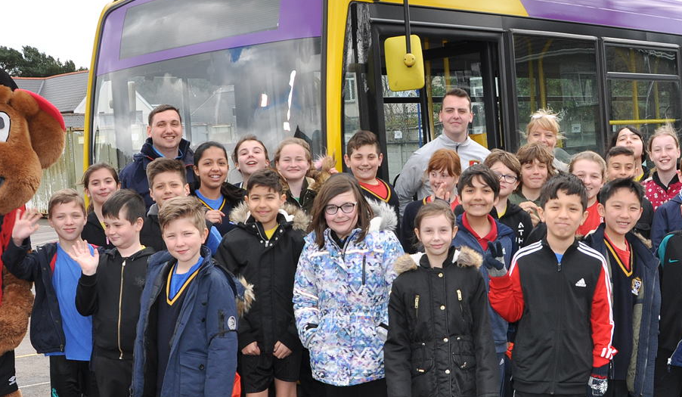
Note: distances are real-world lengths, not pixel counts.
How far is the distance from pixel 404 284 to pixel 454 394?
512 millimetres

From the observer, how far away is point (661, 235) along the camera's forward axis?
497cm

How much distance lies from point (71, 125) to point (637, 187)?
3047cm

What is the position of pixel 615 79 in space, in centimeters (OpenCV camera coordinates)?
(242, -105, 768)

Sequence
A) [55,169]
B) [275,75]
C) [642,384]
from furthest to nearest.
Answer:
1. [55,169]
2. [275,75]
3. [642,384]

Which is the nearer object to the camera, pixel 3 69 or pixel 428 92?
pixel 3 69

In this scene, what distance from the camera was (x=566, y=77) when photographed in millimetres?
7195

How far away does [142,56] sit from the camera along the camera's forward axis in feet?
21.4

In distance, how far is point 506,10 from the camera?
671 centimetres

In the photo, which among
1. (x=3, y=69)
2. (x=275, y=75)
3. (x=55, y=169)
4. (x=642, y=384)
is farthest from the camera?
(x=55, y=169)

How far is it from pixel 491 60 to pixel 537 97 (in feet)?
1.79

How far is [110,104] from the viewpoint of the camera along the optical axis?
6.67m

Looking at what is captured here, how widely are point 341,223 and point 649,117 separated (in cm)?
504

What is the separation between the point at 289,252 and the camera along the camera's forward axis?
14.6 feet

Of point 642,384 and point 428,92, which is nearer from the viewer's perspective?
point 642,384

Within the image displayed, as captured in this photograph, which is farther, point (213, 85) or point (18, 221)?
point (213, 85)

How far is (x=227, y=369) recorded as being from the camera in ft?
12.9

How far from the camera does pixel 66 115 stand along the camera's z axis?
37104mm

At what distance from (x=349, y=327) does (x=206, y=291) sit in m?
0.67

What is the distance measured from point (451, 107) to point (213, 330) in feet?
7.42

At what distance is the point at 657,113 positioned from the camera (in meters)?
8.22

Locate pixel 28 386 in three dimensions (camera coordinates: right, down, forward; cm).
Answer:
(-259, 156, 740)

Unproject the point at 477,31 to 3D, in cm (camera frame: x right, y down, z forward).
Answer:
(100, -123, 645)
